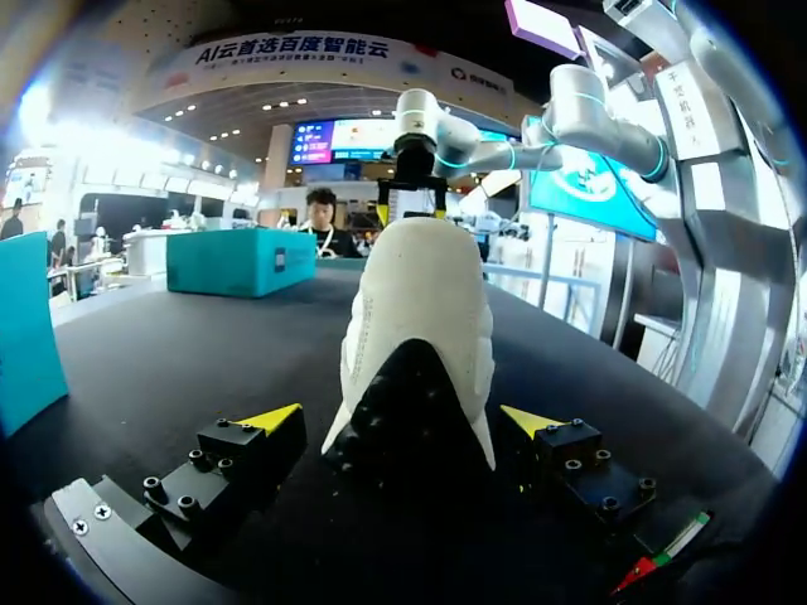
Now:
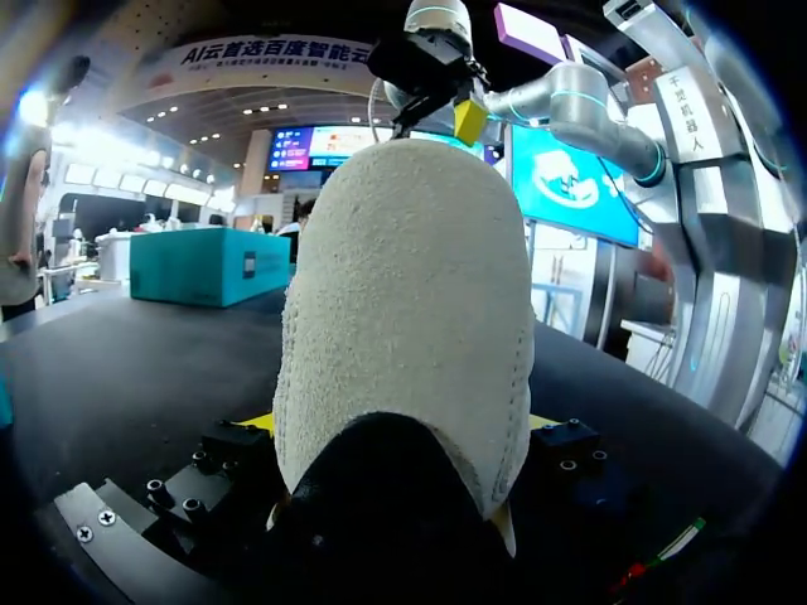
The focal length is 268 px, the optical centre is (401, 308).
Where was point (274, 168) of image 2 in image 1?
[296, 162]
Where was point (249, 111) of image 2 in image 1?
[268, 107]
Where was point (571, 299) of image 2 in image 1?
[592, 292]
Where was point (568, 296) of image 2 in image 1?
[588, 289]
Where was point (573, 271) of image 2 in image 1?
[593, 264]
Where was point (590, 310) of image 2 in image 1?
[609, 304]
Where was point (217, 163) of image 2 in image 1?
[239, 158]
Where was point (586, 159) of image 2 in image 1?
hidden
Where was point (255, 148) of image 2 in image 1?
[276, 142]
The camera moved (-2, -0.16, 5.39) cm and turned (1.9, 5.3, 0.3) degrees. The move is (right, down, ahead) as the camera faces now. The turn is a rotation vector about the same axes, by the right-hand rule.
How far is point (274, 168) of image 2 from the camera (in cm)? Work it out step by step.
Match in image 1: (296, 162)
Lens distortion: too large to triangulate
Depth ≈ 581.8 cm
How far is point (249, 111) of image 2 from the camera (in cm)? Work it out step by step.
Match in image 1: (268, 107)
Lens distortion: too large to triangulate
Depth ≈ 458.5 cm
